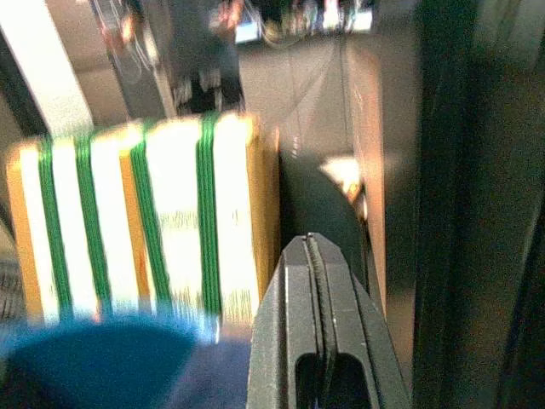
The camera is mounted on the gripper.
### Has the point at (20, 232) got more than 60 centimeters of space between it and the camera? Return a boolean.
False

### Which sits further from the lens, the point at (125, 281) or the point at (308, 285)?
The point at (125, 281)

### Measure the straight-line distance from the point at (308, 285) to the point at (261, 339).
~1.5 centimeters

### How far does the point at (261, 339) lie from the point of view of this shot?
~6.2 centimeters

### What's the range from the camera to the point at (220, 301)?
~30.0 centimeters

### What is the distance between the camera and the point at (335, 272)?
~7.5 centimeters

